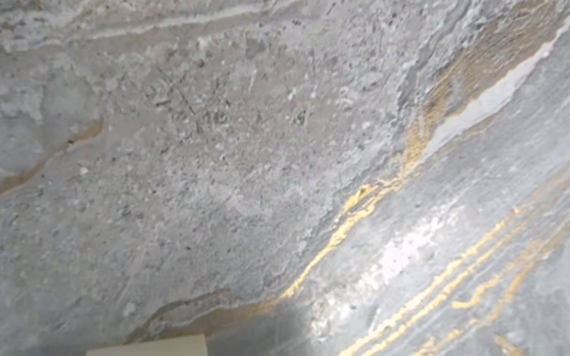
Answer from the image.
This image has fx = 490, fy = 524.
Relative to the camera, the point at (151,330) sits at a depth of 12.9 centimeters.
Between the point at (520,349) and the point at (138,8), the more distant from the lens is the point at (520,349).
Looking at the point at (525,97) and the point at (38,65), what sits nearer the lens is the point at (38,65).
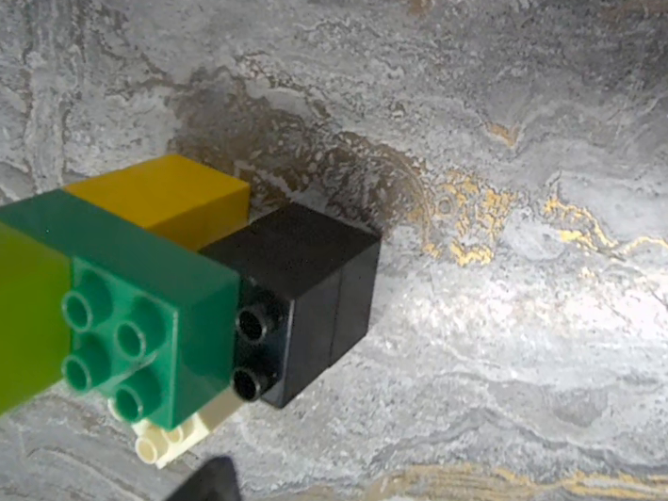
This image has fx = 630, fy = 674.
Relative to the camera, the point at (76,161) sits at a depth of 25.8 centimeters.
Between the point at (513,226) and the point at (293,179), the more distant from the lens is the point at (293,179).
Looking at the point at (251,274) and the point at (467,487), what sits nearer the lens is the point at (251,274).
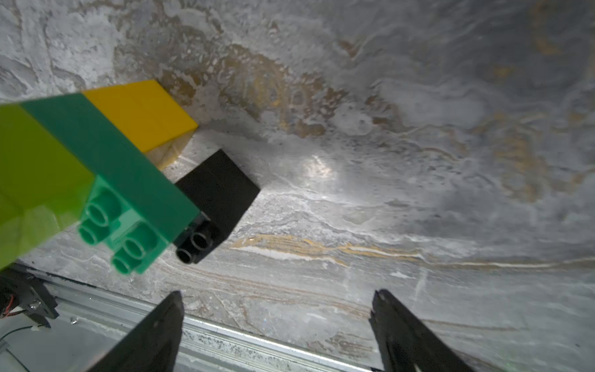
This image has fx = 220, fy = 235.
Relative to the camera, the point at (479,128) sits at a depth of 9.2 centimeters.
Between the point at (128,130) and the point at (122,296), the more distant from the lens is the point at (122,296).
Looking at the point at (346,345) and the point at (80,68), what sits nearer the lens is the point at (80,68).
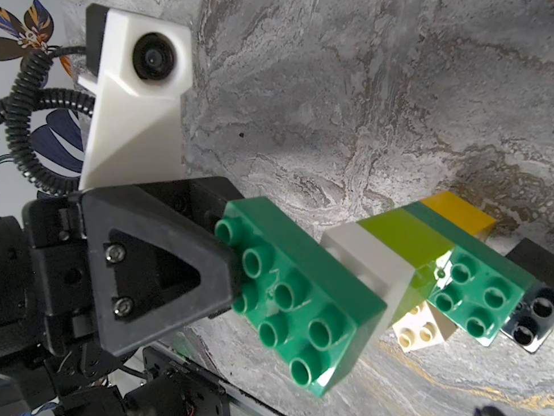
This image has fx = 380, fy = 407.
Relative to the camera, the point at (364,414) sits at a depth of 29.1 centimeters.
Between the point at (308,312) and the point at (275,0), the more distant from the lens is the point at (275,0).
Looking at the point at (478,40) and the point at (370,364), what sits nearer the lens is the point at (478,40).
